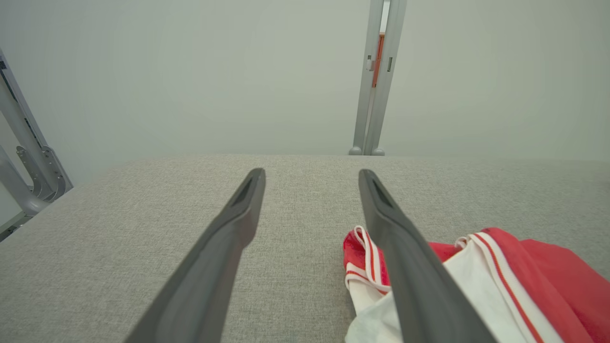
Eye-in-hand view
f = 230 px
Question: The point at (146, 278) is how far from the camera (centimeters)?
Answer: About 19.8 centimeters

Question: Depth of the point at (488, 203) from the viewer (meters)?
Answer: About 0.286 meters

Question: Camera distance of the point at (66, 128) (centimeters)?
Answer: About 68.4 centimeters

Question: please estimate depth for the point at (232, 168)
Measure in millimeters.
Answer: About 359 millimeters

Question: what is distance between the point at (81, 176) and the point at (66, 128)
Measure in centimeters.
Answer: About 17.2 centimeters

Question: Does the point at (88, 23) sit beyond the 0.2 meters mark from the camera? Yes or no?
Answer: Yes

